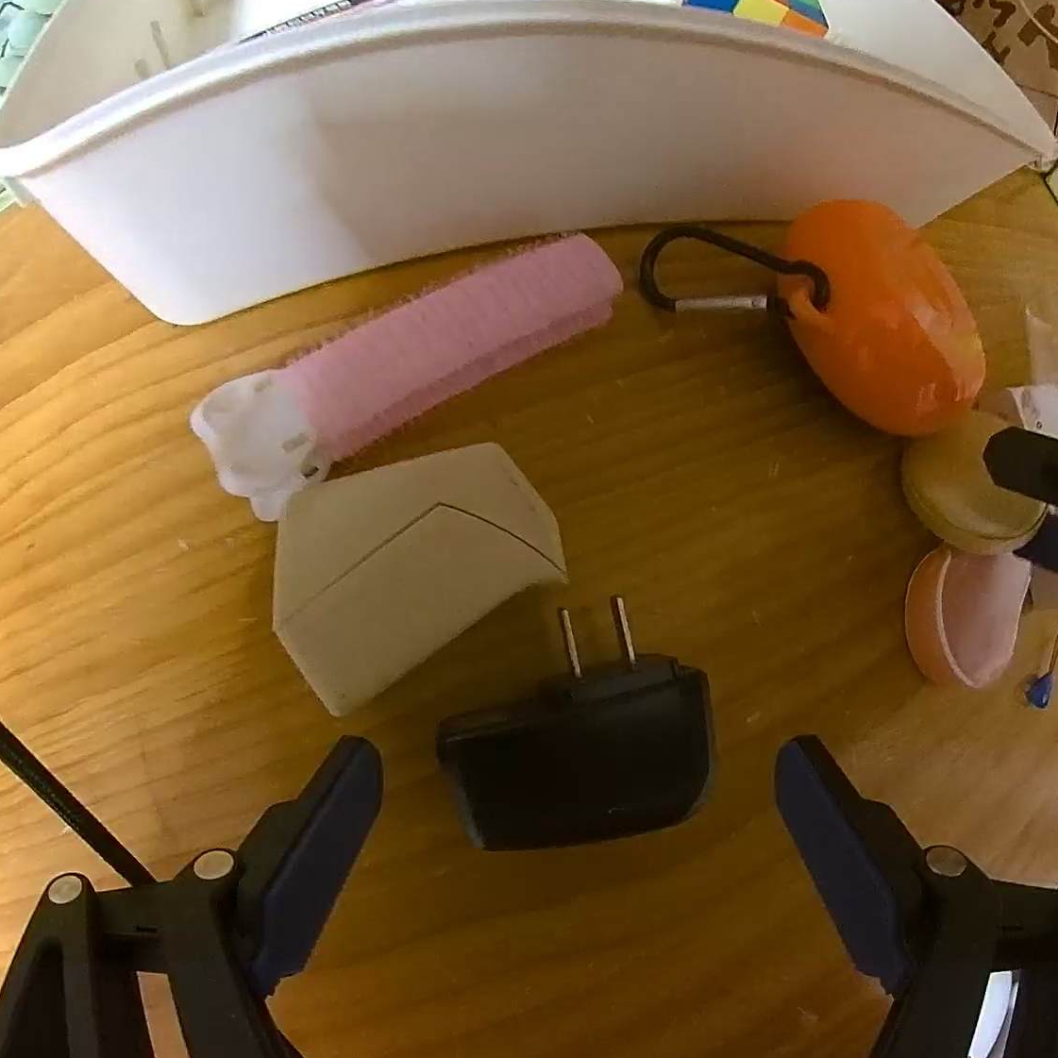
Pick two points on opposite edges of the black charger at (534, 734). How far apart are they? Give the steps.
Real size ~ 5.7 cm
Opposite edges: (437, 755), (711, 698)
Apparent size = sqrt((711 - 437)**2 + (755 - 698)**2) = 280 px
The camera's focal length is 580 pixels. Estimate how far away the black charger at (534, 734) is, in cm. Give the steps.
Depth = focal length * real size / apparent size = 580 * 5.7 / 280 = 11.8 cm
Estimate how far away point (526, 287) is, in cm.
11.8
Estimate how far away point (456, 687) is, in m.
0.130
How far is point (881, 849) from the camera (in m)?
0.073
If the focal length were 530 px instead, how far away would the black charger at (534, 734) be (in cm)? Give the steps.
Depth = focal length * real size / apparent size = 530 * 5.7 / 280 = 10.8 cm
